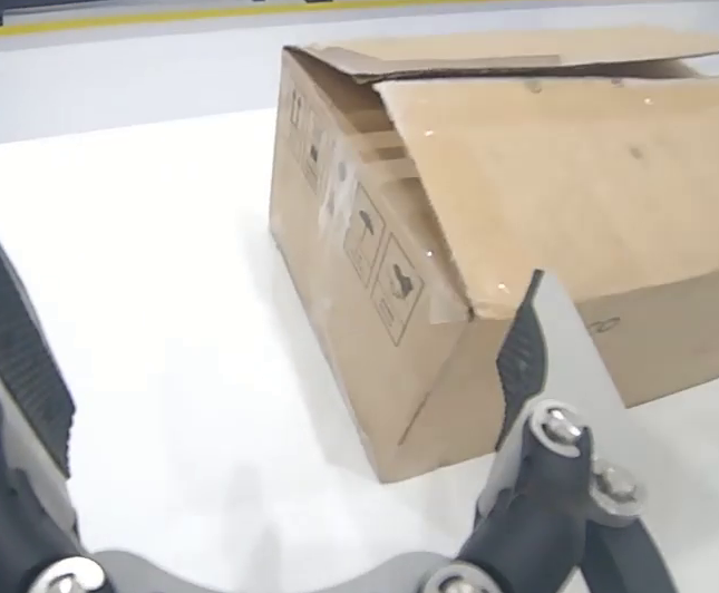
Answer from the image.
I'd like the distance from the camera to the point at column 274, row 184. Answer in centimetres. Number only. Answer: 40.6
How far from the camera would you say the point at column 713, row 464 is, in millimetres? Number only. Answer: 392
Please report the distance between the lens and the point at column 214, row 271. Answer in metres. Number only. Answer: 0.420
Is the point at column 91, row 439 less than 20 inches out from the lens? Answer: yep
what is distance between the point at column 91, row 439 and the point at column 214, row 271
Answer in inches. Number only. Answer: 6.3
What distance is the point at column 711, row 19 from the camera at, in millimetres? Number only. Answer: 3015
